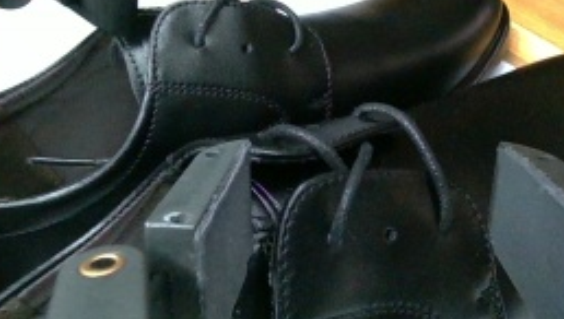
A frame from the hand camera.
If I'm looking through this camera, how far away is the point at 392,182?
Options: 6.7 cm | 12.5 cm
12.5 cm
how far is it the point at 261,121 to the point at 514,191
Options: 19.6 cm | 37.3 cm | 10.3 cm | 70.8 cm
10.3 cm
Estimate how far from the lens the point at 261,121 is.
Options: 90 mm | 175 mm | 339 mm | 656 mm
175 mm
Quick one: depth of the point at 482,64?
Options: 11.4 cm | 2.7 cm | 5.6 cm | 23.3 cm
23.3 cm
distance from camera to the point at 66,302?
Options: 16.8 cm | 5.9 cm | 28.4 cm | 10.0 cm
5.9 cm
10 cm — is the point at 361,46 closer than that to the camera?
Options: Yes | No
No
